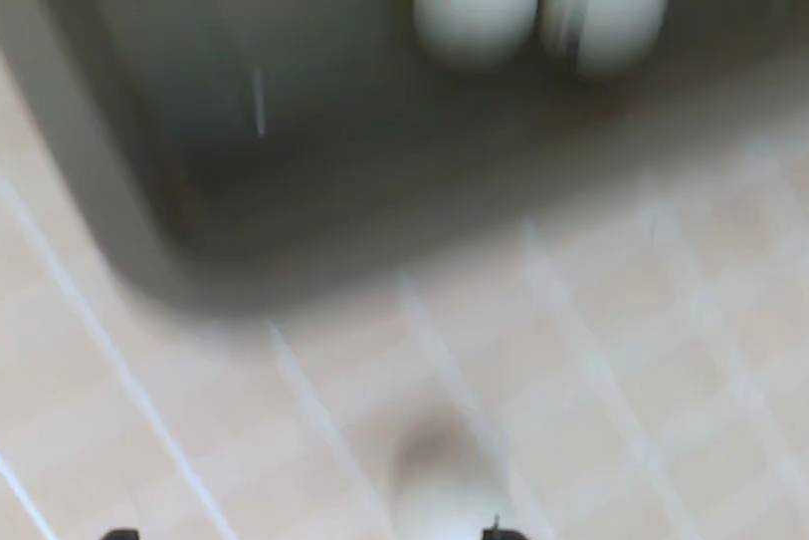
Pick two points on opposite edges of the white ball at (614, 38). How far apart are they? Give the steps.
Physical span ~ 3.8 cm
Opposite edges: (542, 38), (657, 38)
Apparent span = 657 - 542 = 115 px
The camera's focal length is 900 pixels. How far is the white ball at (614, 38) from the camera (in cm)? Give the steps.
Distance = focal length * physical span / apparent span = 900 * 3.8 / 115 = 29.7 cm
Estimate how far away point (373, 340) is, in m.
0.302
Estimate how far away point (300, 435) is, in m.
0.297
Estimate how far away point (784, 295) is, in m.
0.333
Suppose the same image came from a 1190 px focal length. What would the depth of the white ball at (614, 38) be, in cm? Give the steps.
Distance = focal length * physical span / apparent span = 1190 * 3.8 / 115 = 39.3 cm
